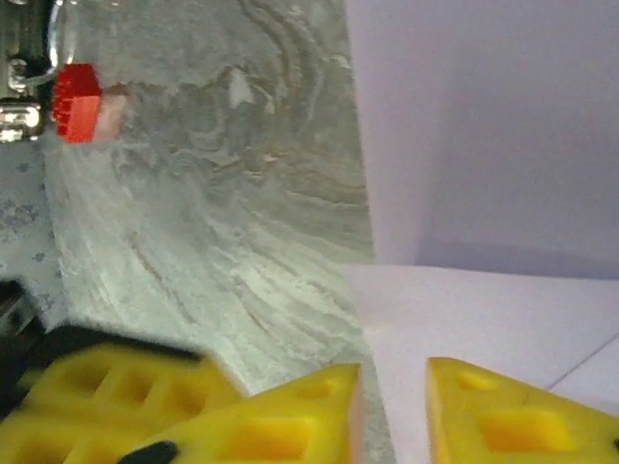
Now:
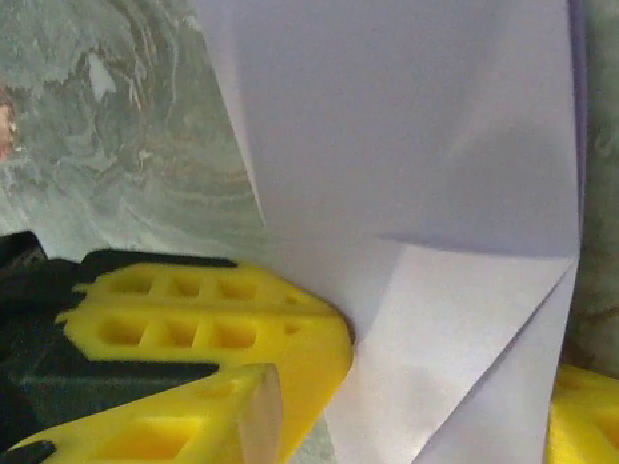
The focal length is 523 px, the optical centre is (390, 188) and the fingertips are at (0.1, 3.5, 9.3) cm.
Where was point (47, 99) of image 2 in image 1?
[180, 98]
